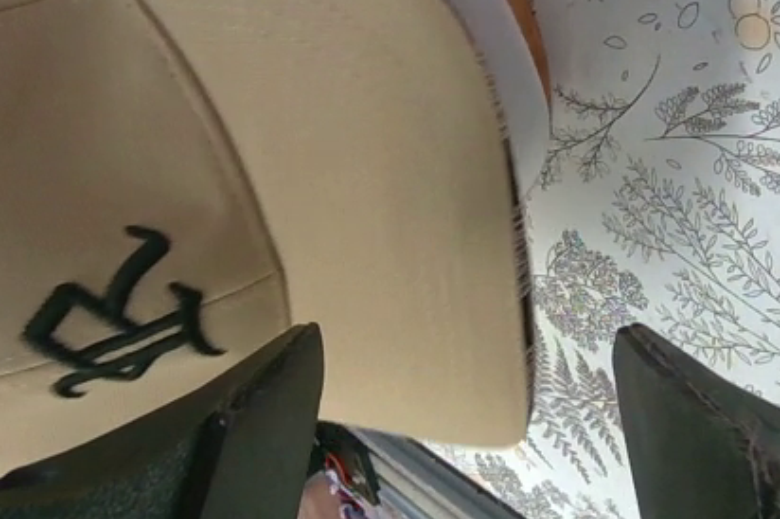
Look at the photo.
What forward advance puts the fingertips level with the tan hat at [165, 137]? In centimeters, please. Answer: 5.2 cm
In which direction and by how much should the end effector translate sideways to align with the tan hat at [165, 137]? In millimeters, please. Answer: Left 74 mm
